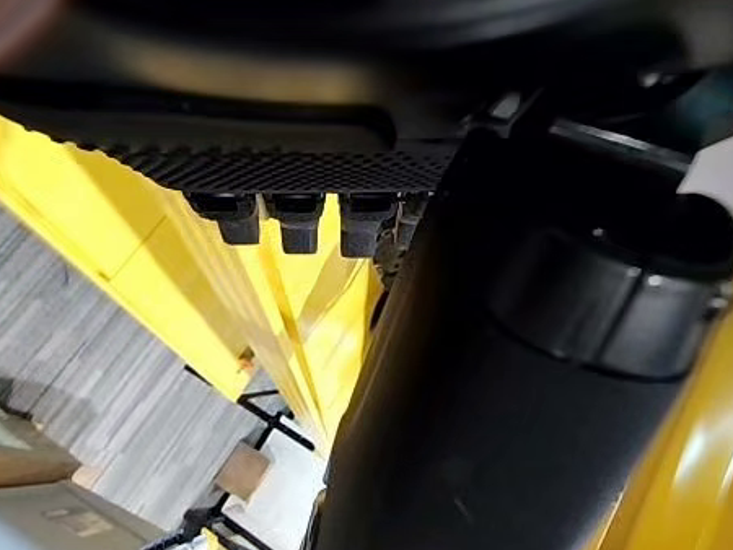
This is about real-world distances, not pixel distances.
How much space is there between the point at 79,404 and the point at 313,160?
1.239m

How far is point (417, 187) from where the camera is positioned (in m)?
0.090

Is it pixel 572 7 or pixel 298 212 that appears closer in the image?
pixel 572 7

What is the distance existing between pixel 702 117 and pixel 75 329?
110.6cm

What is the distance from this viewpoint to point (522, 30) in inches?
1.75

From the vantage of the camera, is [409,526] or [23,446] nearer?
[409,526]

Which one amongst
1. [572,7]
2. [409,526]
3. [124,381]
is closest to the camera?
[572,7]

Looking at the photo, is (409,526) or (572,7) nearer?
(572,7)

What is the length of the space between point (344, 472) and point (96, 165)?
68.7cm

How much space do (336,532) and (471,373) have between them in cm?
3.6

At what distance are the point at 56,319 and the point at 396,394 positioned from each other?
1.040 meters

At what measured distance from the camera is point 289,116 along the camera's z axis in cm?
5.5

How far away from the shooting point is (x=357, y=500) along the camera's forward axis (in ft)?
0.217

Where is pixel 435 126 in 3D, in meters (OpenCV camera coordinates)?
(0.008, -0.016, 0.056)

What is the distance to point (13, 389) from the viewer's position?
90.1 centimetres

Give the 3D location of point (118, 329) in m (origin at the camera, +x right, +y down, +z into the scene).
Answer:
(-0.556, 0.124, 1.077)

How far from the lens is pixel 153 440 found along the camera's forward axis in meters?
1.493

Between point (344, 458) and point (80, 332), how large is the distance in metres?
1.083

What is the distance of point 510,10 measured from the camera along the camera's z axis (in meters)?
0.043

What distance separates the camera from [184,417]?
1602mm

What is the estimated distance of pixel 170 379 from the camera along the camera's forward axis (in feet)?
4.575

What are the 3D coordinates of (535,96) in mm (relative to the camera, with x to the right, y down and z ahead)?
(17, -18, 52)

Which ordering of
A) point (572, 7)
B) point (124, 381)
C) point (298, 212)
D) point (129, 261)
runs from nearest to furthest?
point (572, 7) < point (298, 212) < point (129, 261) < point (124, 381)
